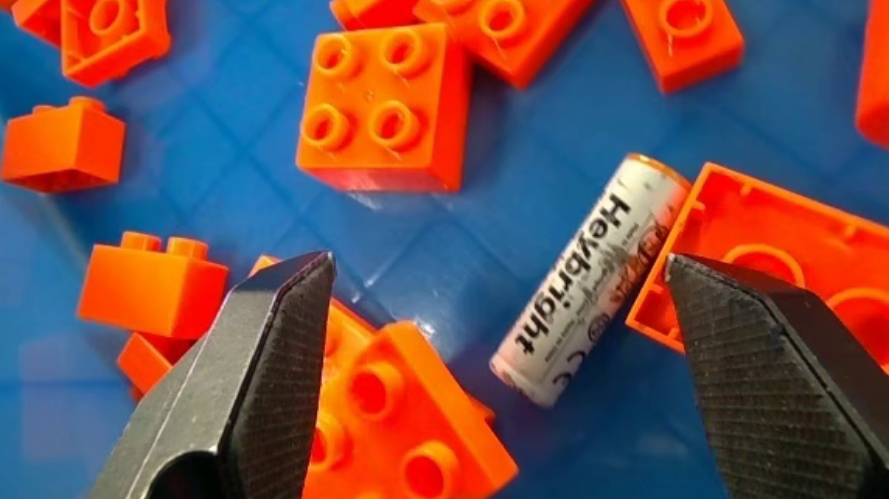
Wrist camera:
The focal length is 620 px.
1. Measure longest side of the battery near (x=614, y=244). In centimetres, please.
It comes to about 5cm.
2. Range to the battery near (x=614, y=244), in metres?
0.12m or so.
